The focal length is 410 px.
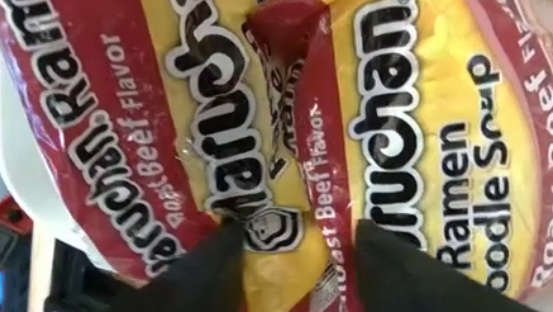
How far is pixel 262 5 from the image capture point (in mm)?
94

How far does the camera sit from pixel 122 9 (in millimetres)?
82

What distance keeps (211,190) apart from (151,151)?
17 mm

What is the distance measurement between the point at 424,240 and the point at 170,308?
66 mm

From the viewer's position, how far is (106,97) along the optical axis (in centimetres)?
8.7

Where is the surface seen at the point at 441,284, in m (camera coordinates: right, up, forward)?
(0.028, -0.022, 0.069)

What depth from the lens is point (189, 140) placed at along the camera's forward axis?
9.5cm

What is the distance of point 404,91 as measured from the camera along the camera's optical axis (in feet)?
0.305

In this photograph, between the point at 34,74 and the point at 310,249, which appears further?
the point at 310,249

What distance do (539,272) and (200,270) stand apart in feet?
0.301

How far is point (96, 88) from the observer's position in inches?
3.38

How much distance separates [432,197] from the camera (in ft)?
0.323

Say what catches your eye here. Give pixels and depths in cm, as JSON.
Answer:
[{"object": "pink-red noodle packet", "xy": [415, 152], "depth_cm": 9.6}]

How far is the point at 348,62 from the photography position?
94 millimetres

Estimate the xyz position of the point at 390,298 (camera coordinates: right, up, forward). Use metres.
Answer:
(0.023, -0.028, 0.081)

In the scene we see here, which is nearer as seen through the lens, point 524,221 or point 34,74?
point 34,74

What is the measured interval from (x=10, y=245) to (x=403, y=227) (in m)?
1.172
